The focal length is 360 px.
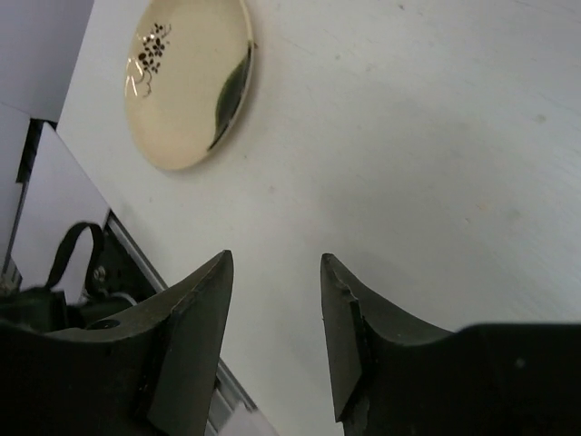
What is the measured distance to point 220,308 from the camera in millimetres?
127

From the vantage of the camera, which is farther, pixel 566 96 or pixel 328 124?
pixel 328 124

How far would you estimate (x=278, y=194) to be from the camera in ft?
0.79

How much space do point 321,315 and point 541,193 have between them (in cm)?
13.1

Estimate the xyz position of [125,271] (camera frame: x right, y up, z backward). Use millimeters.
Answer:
(-160, -46, -343)

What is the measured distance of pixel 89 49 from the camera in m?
0.39

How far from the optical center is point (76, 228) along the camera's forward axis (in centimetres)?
30.1

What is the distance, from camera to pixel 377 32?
20.0 centimetres

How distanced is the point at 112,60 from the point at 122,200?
147mm

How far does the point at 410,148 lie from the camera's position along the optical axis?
0.623 ft

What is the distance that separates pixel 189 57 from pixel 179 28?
0.03 metres

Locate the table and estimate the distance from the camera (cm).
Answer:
[137, 246], 33.9 cm

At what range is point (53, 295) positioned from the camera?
0.805 ft

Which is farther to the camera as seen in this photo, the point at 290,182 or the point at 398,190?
the point at 290,182

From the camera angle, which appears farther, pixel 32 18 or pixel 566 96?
pixel 32 18

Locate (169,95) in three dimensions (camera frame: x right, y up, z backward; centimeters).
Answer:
(-10.3, 10.9, -30.1)

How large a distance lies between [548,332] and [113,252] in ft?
1.25

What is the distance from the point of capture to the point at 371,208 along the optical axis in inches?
7.88
